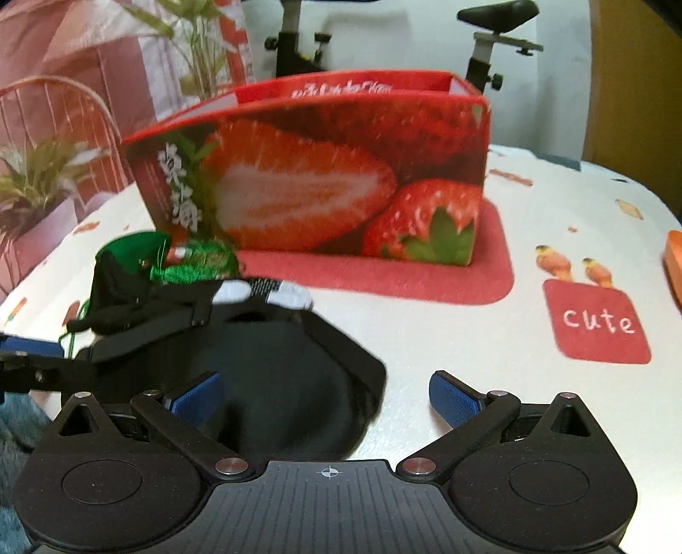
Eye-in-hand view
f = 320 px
Tell me the distance between the camera and point (218, 257). Tell me briefly. -> Looks like 27.2cm.
How far are point (238, 287) and point (218, 257) from each other? Tell me briefly. -> About 7.3cm, straight-line.
What distance separates point (238, 287) from the camera? Tell me briefly. -> It's about 21.5cm away.
